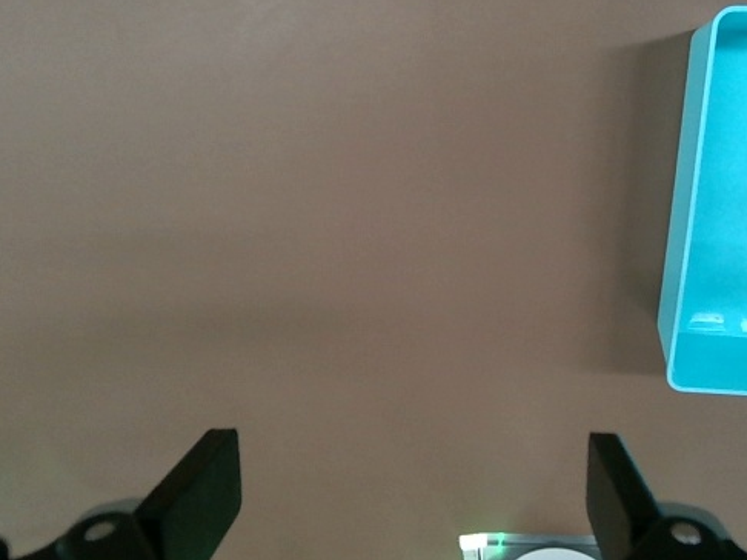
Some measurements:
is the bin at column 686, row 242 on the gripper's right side yes
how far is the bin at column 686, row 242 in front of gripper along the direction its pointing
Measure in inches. 12.4 in
